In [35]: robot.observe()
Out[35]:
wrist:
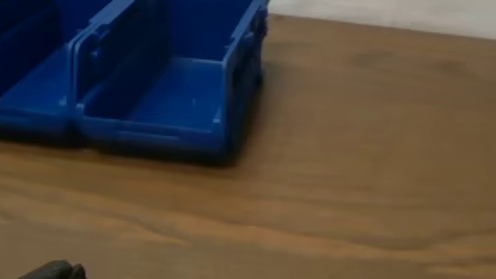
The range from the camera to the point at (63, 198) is 37.6 centimeters.
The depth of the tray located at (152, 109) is 45.3 centimeters.
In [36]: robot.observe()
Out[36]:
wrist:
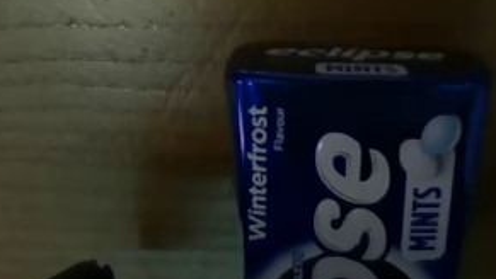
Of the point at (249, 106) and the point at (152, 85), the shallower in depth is the point at (249, 106).
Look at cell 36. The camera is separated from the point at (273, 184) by 8.6 centimeters.
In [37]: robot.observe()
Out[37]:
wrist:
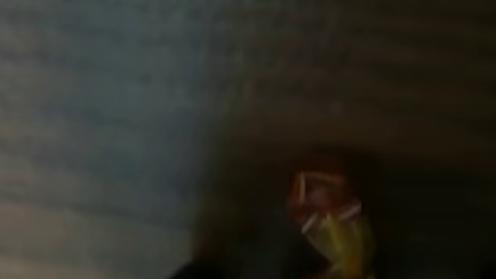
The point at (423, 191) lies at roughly 8.3 centimeters from the camera.
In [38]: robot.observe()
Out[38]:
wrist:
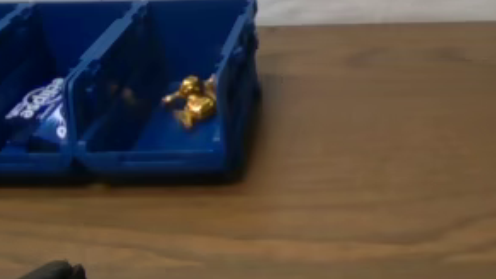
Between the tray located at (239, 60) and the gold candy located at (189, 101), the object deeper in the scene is the gold candy.
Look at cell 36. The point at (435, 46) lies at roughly 9.8 centimeters from the camera.
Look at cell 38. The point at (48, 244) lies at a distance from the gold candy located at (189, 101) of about 15.4 centimeters.
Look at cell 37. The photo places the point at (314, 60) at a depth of 7.6 centimeters.
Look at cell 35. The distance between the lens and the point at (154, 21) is 47.3 centimeters.
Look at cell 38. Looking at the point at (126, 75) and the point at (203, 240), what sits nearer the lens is the point at (203, 240).
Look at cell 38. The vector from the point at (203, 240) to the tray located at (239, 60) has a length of 13.1 centimeters.
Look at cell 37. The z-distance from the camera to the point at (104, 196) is 9.4 centimeters.
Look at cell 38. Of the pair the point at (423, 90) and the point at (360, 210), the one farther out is the point at (423, 90).
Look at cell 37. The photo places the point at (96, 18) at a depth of 7.9 centimeters.
